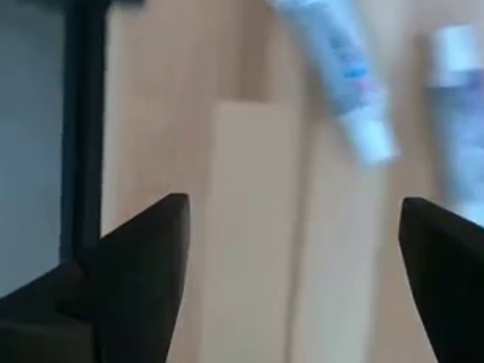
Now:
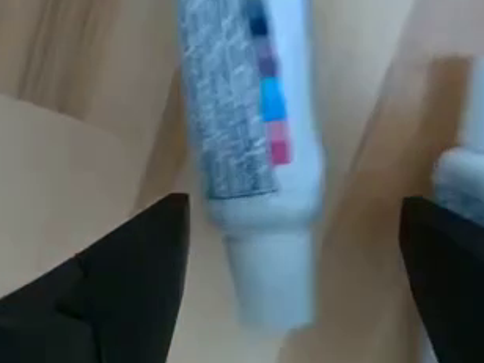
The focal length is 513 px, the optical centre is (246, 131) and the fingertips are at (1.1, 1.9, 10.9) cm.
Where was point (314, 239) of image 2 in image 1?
[389, 121]
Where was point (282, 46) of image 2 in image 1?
[351, 49]
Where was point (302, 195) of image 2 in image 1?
[379, 103]
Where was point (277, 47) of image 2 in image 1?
[348, 50]
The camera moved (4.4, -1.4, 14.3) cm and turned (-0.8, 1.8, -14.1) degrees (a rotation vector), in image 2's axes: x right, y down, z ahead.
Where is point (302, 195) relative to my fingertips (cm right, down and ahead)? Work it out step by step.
Same point in image 1: (379, 103)
Lens distortion: small
Corrected for the turn = (379, 103) rotated by (0.8, -1.8, 14.1) degrees = (366, 127)
Disparity in y = 127 - 195 = -68 px
Pixels from centre = 127 - 131 = -4 px
Depth = (focal length × move down - pixels from centre × move ahead) / disparity = (513 × (-1.4) - (-4) × 14.3) / (-68) = (-718.2 - (-57.2)) / (-68) = -661 / (-68) = 9.7 cm
Right of the camera = (x - centre x) × depth / focal length = (302 - 246) × 9.7 / 513 = 1.1 cm
Down from the camera = (y - centre y) × depth / focal length = (195 - 131) × 9.7 / 513 = 1.2 cm
From the fingertips = (right, down, depth) - fingertips = (1.1, 1.2, 9.7) - (1.1, 1.9, 10.9) = (0.0, -0.7, -1.2) cm
Between the fingers? maybe
